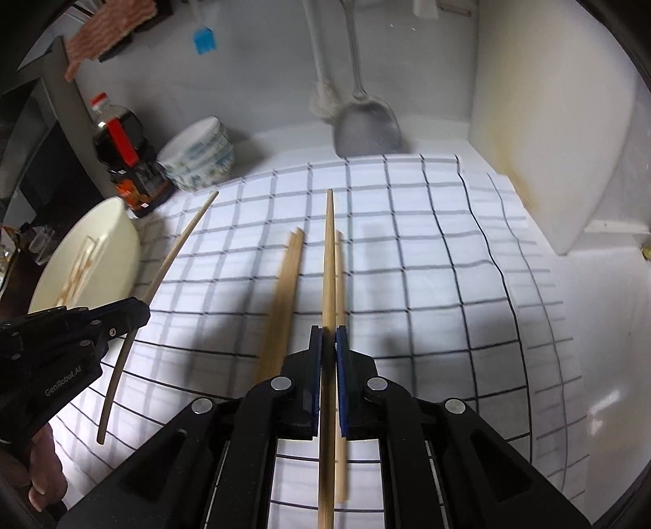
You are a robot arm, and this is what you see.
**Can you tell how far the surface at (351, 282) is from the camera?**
21.8 centimeters.

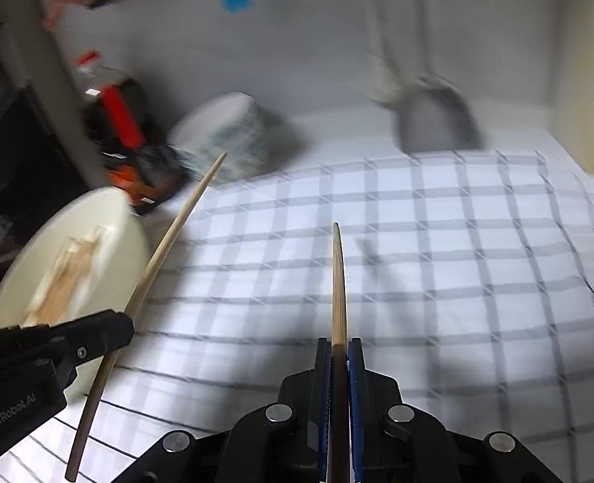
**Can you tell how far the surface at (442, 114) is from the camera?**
30.8 centimeters.

